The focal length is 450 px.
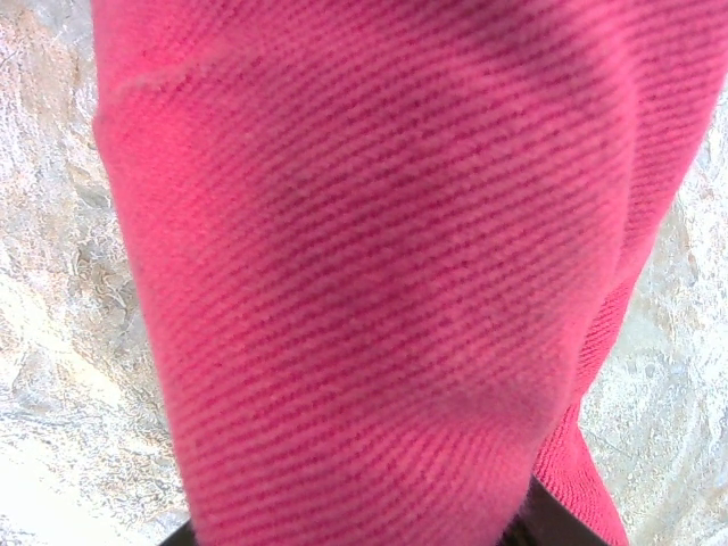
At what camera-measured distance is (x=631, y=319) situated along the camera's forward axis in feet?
0.566

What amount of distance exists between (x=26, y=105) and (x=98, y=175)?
0.023 metres

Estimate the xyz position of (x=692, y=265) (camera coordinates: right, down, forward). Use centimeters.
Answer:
(13.3, -0.4, 18.3)

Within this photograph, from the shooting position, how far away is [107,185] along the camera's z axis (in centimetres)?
11.6

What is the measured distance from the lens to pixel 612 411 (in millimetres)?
171

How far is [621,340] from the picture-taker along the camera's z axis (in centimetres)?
17.1

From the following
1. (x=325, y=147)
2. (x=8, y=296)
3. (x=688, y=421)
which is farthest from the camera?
(x=688, y=421)

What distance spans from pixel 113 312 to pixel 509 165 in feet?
0.357

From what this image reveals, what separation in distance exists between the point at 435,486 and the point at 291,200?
3.6 cm

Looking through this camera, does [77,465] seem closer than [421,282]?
No

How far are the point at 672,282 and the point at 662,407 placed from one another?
0.167ft

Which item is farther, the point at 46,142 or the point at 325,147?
the point at 46,142

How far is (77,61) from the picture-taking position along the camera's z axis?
0.371 ft

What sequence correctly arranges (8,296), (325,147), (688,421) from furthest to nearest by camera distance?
(688,421)
(8,296)
(325,147)

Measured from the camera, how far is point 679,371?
0.182m

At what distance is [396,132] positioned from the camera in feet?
0.160

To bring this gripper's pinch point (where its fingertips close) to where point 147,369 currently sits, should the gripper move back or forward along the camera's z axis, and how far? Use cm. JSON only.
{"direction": "forward", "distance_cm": 2.5}

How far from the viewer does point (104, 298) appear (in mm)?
116

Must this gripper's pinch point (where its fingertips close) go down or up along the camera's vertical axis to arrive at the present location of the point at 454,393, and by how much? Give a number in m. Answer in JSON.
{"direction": "up", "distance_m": 0.021}

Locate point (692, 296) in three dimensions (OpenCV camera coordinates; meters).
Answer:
(0.134, 0.009, 0.183)

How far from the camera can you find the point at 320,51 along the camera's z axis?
5.0 cm

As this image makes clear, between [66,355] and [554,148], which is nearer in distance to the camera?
[554,148]

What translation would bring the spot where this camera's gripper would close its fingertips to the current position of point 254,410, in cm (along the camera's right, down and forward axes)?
(-1.5, -1.9, -4.4)

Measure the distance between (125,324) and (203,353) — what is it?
0.078 meters

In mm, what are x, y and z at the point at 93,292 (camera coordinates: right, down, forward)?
(-71, 5, 115)

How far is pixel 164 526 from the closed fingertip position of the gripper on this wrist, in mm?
72

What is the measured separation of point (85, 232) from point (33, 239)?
1.2 centimetres
